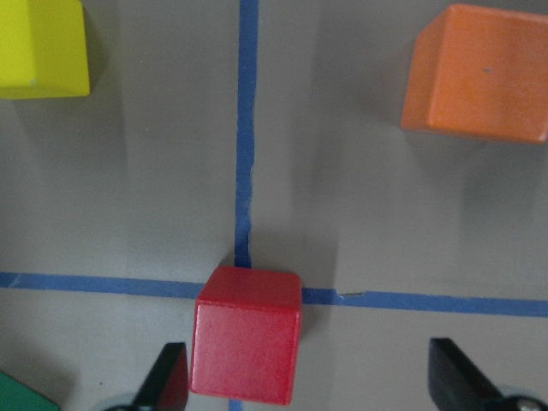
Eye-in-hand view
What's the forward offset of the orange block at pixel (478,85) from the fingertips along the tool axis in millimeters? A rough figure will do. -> about 12 mm
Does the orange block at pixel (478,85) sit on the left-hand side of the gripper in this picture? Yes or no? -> no
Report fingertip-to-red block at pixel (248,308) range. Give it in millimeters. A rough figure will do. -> about 35 mm
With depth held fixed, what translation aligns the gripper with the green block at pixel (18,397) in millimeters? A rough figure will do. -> 171 mm left / 70 mm down
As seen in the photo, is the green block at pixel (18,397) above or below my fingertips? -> below
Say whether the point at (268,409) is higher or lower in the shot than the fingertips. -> lower
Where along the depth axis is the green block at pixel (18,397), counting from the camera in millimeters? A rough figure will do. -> about 243 mm
